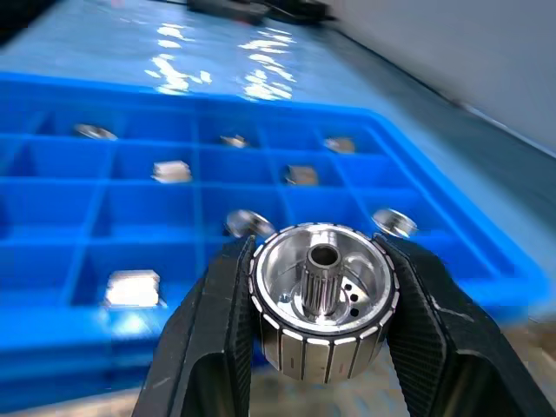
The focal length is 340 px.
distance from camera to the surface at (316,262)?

The surface at (316,262) sits about 80 millimeters away.

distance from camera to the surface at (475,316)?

The surface at (475,316) sits about 63 millimeters away.

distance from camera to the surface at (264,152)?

The surface at (264,152) sits about 261 millimeters away.

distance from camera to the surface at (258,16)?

The surface at (258,16) sits about 851 millimeters away.

